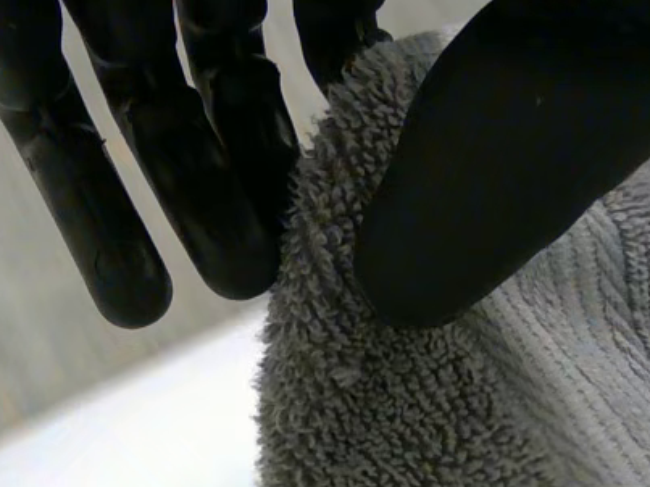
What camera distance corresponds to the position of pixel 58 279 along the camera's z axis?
22.63 inches

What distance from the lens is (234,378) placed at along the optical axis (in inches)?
20.93

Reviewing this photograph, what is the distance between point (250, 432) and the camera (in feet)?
1.486

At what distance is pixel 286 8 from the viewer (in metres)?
0.595

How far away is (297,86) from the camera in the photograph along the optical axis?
61.3 centimetres

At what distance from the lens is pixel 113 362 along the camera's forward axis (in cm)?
60.5

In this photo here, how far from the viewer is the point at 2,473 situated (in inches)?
20.50

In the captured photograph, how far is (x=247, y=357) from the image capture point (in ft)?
1.835
